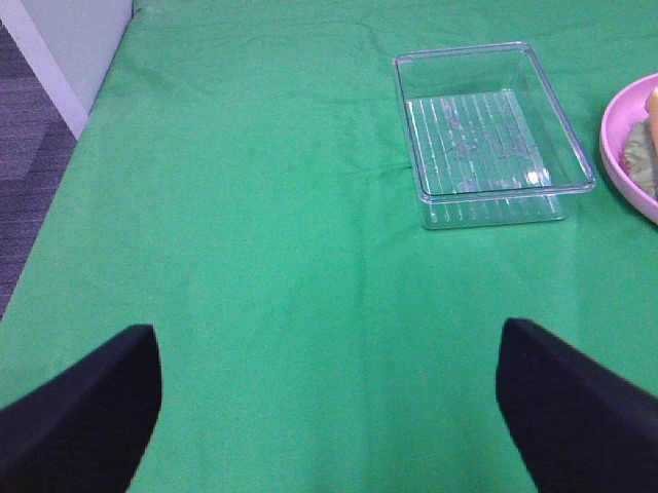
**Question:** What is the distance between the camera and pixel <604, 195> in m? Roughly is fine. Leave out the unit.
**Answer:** 0.44

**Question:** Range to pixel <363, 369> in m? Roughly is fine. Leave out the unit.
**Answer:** 0.36

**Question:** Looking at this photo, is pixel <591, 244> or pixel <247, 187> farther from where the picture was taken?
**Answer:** pixel <247, 187>

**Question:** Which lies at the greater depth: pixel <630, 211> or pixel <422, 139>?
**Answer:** pixel <422, 139>

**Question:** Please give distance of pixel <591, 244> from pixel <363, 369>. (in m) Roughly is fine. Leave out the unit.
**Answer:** 0.21

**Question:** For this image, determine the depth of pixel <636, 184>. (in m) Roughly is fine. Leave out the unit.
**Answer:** 0.42

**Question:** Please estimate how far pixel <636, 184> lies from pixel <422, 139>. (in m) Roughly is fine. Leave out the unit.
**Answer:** 0.19

